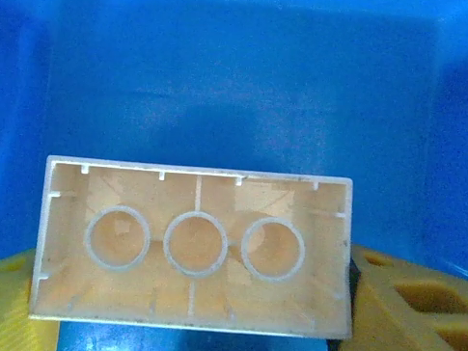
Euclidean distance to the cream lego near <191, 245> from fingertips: 1 inch
